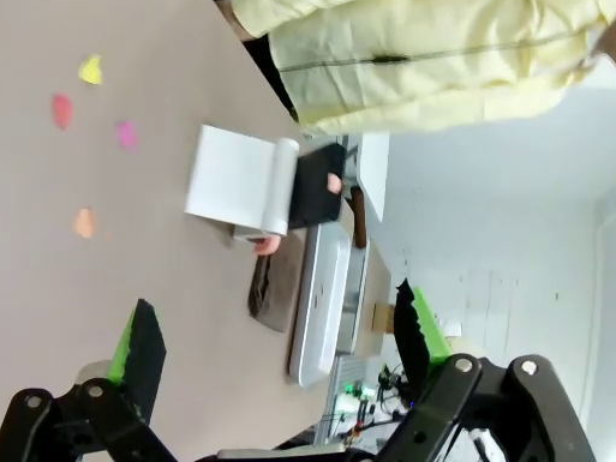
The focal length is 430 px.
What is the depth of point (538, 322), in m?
3.131
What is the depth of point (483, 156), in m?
3.079
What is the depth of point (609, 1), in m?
0.526
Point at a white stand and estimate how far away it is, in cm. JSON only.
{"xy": [243, 174], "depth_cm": 47.6}
